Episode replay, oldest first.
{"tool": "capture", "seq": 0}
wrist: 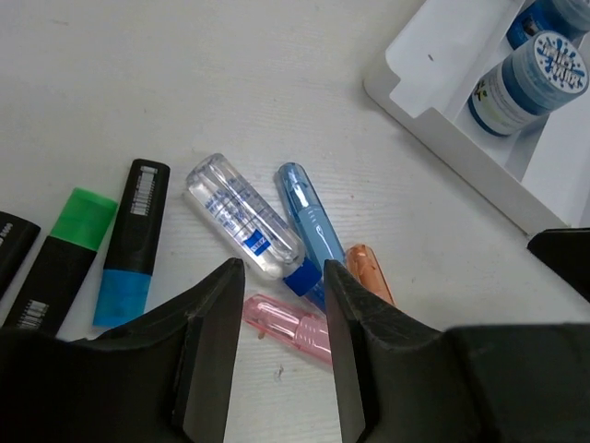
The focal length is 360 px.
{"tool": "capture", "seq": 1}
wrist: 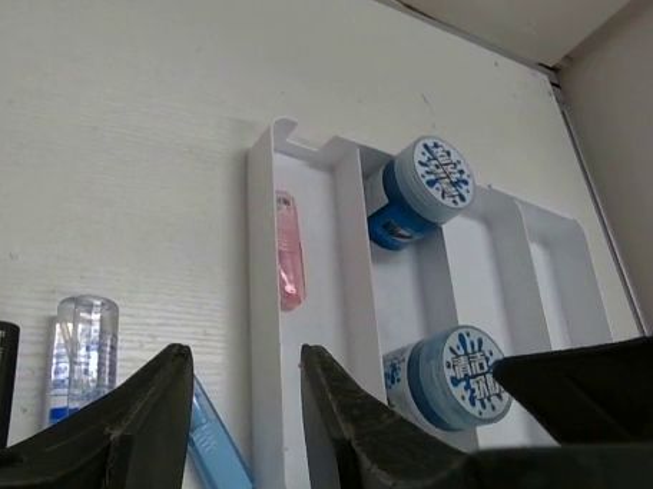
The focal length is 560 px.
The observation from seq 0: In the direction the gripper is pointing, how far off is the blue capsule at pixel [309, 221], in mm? 82mm
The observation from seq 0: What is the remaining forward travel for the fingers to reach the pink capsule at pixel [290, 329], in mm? 15mm
